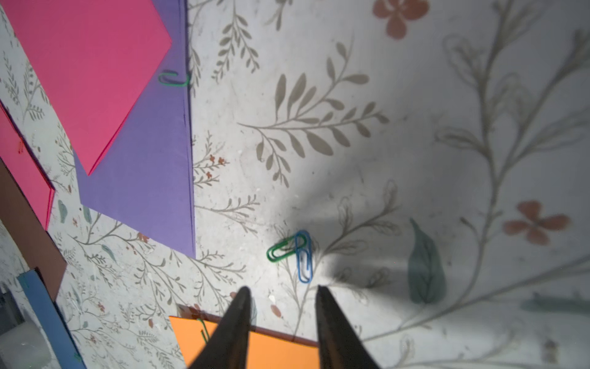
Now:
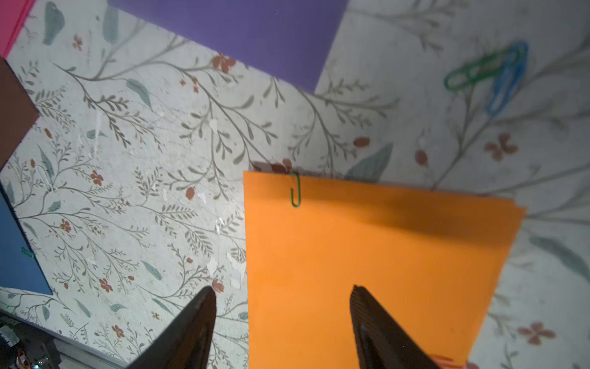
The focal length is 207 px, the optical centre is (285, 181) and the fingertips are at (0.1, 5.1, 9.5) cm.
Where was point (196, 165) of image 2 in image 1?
[149, 303]
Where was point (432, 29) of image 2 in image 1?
[246, 219]
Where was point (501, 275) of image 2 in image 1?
out of view
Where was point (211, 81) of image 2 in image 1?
[141, 248]
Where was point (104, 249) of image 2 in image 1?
[116, 359]
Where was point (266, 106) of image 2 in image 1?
[173, 266]
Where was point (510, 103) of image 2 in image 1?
[316, 273]
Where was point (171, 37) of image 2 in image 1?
[115, 221]
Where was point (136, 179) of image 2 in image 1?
[120, 310]
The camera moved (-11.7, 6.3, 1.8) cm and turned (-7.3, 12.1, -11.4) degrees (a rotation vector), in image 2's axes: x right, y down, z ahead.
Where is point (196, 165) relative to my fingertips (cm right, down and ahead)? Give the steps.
Match in image 1: (149, 303)
Lens distortion: small
With the camera's turn undone = (149, 303) rotated by (7.3, -12.1, 11.4) degrees = (64, 253)
Disparity in x = 64 − 196 = -132 px
Pixels from centre = 64 − 285 = -221 px
Depth = (focal length × move right − pixels from centre × move ahead) ÷ disparity = (207 × (-11.7) − (-221) × 1.8) ÷ (-132) = (-2421.9 − (-397.8)) ÷ (-132) = -2024.1 ÷ (-132) = 15.3 cm
Right of the camera = (x − centre x) × depth ÷ focal length = (196 − 285) × 15.3 ÷ 207 = -6.6 cm
Down from the camera = (y − centre y) × depth ÷ focal length = (165 − 181) × 15.3 ÷ 207 = -1.2 cm
Offset = (right, down, depth) − fingertips = (-6.6, -1.2, 15.3) − (0.1, 5.1, 9.5) = (-6.7, -6.3, 5.8) cm
Would the fingertips close on that exact spot? no
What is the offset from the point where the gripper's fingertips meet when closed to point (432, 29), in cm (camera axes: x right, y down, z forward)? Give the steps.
Match in image 1: (246, 219)
Lens distortion: small
With the camera's turn undone = (246, 219) rotated by (7.3, -12.1, 11.4) degrees = (195, 181)
Disparity in x = 195 − 432 = -237 px
Pixels from centre = 195 − 285 = -90 px
Depth = (focal length × move right − pixels from centre × move ahead) ÷ disparity = (207 × (-11.7) − (-90) × 1.8) ÷ (-237) = (-2421.9 − (-162)) ÷ (-237) = -2259.9 ÷ (-237) = 9.5 cm
Right of the camera ≈ 6.8 cm
Down from the camera ≈ -6.5 cm
Offset = (right, down, depth) − fingertips = (6.8, -6.5, 9.5) − (0.1, 5.1, 9.5) = (6.7, -11.6, 0.0) cm
Would the fingertips close on that exact spot? no
